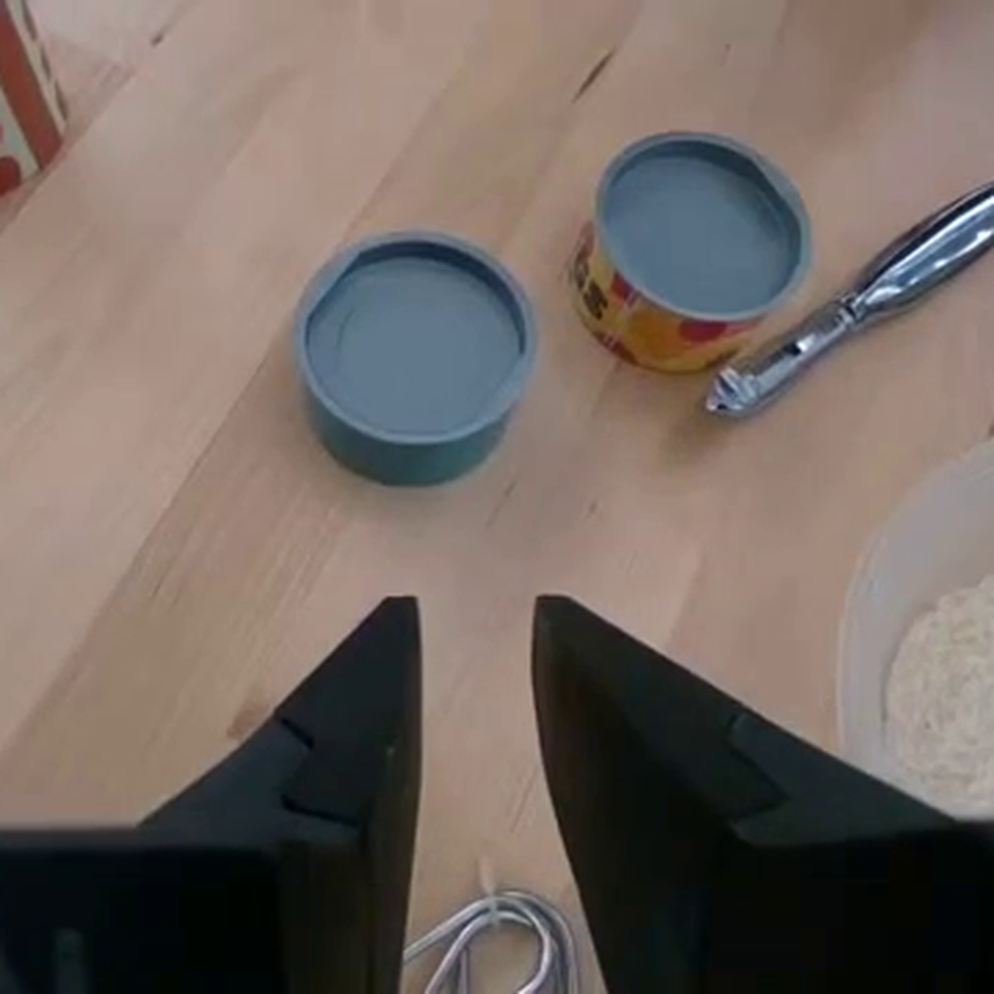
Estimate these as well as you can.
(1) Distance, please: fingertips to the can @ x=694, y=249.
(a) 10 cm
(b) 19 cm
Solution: b
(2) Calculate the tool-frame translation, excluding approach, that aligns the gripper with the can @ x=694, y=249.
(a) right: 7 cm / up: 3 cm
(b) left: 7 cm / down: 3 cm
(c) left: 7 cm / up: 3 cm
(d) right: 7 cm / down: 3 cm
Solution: a
